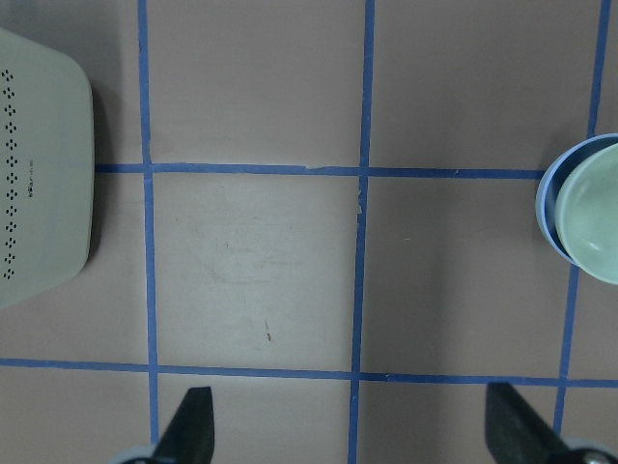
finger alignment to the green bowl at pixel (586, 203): right by 284 mm and up by 56 mm
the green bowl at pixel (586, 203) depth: 481 mm
